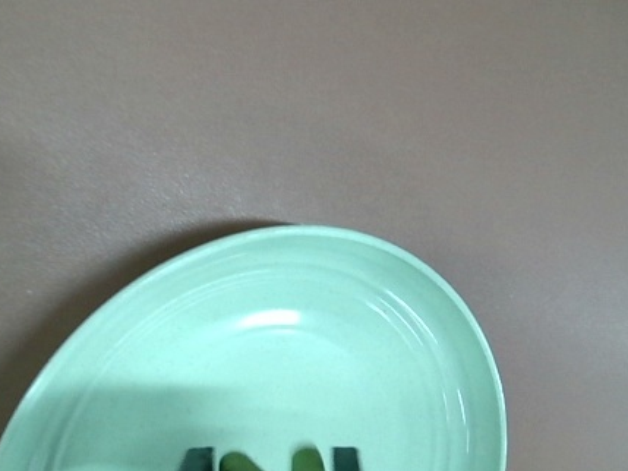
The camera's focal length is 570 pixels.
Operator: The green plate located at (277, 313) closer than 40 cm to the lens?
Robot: yep
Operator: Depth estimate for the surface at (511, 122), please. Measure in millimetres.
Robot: I'd say 262 mm.
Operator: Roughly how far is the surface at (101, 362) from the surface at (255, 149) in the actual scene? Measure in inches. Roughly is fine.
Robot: 3 in or so.
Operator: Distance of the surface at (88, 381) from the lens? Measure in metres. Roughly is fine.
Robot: It's about 0.17 m away.
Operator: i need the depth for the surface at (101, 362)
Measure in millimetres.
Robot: Estimated at 167 mm.
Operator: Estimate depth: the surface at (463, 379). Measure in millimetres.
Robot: That's 232 mm.
